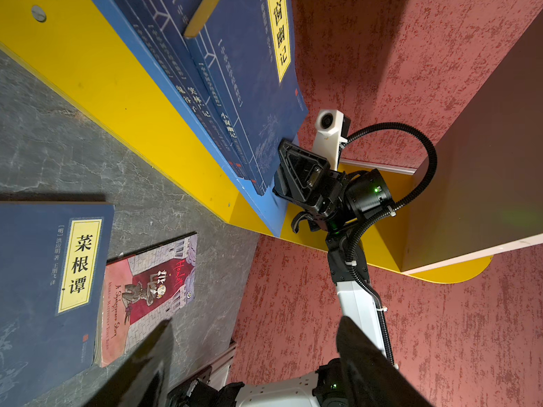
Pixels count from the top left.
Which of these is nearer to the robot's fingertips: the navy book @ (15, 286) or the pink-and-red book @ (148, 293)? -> The navy book is the nearer one.
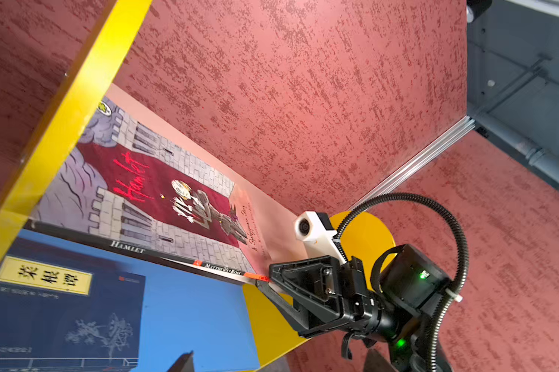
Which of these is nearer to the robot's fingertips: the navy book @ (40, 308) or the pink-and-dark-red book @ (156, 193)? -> The pink-and-dark-red book is the nearer one.
